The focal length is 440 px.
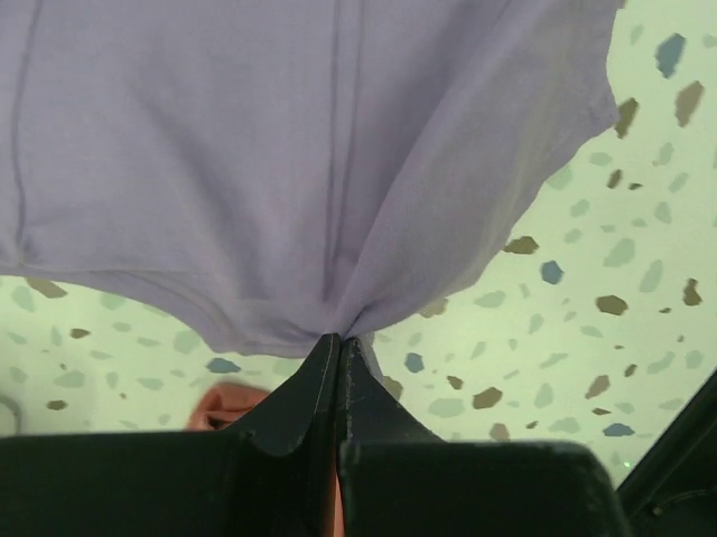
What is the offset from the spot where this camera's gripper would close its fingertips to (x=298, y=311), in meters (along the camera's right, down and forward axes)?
(-0.032, -0.001, 0.114)

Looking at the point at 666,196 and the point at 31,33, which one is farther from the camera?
the point at 666,196

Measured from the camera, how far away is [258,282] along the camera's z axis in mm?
259

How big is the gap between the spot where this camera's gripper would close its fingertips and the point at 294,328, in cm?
12.5

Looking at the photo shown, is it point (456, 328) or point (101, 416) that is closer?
point (456, 328)

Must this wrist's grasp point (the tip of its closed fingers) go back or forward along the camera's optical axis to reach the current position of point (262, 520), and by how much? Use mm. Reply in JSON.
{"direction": "back", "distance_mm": 103}

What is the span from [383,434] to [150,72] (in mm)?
217

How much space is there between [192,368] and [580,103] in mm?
275

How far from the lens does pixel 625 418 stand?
298mm

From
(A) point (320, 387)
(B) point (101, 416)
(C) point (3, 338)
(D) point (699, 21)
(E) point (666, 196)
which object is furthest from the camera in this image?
(B) point (101, 416)

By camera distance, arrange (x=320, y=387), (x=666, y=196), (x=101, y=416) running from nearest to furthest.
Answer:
(x=320, y=387) < (x=666, y=196) < (x=101, y=416)

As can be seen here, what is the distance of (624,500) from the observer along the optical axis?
0.322 m

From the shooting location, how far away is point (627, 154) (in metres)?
0.227

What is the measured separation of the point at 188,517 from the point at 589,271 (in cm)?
26.7

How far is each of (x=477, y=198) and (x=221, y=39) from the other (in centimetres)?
14.5

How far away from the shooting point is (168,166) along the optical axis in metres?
0.230

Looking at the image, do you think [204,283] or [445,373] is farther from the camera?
[445,373]

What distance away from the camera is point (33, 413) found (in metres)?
0.300

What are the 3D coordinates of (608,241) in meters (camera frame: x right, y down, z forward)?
(0.138, -0.018, 0.246)

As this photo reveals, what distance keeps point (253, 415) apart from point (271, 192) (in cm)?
17.7

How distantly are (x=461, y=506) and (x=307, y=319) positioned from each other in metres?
0.236

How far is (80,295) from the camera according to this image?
26.3 centimetres

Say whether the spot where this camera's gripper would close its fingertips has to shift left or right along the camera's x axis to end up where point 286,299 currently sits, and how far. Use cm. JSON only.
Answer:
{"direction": "left", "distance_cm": 3.9}

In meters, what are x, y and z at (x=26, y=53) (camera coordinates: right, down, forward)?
(-0.163, -0.106, 0.208)

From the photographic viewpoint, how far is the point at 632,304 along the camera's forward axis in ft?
0.862

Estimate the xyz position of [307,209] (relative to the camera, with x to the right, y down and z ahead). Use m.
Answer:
(-0.032, -0.035, 0.243)

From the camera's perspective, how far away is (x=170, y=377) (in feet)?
0.942
